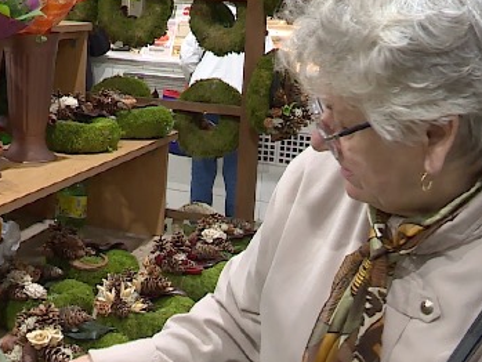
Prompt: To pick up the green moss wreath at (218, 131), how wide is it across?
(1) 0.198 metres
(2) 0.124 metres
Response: 1

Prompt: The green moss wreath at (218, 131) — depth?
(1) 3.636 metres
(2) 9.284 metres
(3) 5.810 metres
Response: 1

